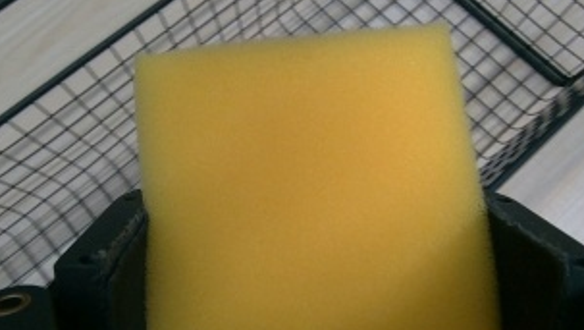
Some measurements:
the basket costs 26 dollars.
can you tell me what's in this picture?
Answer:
a yellow foam block is held between two dark gripper fingers above a black wire mesh basket.
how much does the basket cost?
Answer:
26 dollars
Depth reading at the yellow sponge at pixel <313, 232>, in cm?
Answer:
8.2
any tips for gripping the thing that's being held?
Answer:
squeeze it gently, since it looks soft and could get squashed.
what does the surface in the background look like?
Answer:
pale, light-colored surface
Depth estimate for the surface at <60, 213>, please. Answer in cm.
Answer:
22.8
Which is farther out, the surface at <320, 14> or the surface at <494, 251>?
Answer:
surface at <320, 14>
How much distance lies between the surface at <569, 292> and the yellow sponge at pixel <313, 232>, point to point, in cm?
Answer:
4.3
